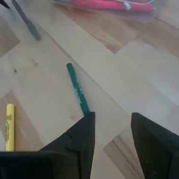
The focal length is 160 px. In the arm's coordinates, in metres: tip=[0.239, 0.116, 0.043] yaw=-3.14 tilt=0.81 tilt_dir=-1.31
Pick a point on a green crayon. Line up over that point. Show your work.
Green crayon: at (76, 89)
Where the gripper would land: (125, 133)
Offset right in the picture ≈ -0.058 m
Offset up in the picture ≈ 0.056 m
Picture right, in the arm's axes = (cos(yaw), sin(yaw)) = (cos(-3.14), sin(-3.14)) = (-1.000, -0.002)
Picture up, in the arm's axes = (-sin(yaw), cos(yaw)) = (0.002, -1.000)
Move = offset right × picture right + offset up × picture up = -0.058 × (-1.000, -0.002) + 0.056 × (0.002, -1.000) = (0.058, -0.056) m
Target = tip + move = (0.239, 0.116) + (0.058, -0.056) = (0.297, 0.060) m
Distance to move = √(0.058² + (-0.056)²) = 0.081 m
Already lined up (within 0.02 m)? 0.081 ≥ 0.02, so no
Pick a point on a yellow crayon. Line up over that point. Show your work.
Yellow crayon: at (10, 126)
Where the gripper would land: (125, 133)
Offset right in the picture ≈ -0.141 m
Offset up in the picture ≈ 0.012 m
Picture right, in the arm's axes = (cos(yaw), sin(yaw)) = (cos(-3.14), sin(-3.14)) = (-1.000, -0.002)
Picture up, in the arm's axes = (-sin(yaw), cos(yaw)) = (0.002, -1.000)
Move = offset right × picture right + offset up × picture up = -0.141 × (-1.000, -0.002) + 0.012 × (0.002, -1.000) = (0.141, -0.012) m
Target = tip + move = (0.239, 0.116) + (0.141, -0.012) = (0.380, 0.104) m
Distance to move = √(0.141² + (-0.012)²) = 0.142 m
Already lined up (within 0.02 m)? 0.142 ≥ 0.02, so no
